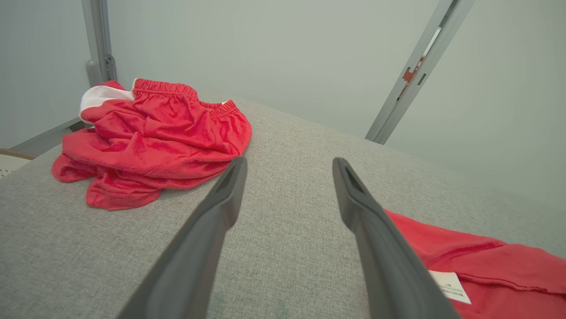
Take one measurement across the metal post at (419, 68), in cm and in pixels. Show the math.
Physical size ≈ 8.1 cm
Opposite edges: (406, 61), (430, 75)
Size in pixels = √((430 - 406)² + (75 - 61)²) = 28 px
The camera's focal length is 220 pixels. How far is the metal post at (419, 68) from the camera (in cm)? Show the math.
Distance = focal length × physical size / size in pixels = 220 × 8.1 / 28 = 63.6 cm
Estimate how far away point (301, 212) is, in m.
0.23
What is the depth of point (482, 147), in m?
0.69
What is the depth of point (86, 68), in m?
0.65
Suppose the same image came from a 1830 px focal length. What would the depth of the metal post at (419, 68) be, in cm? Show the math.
Distance = focal length × physical size / size in pixels = 1830 × 8.1 / 28 = 529.4 cm
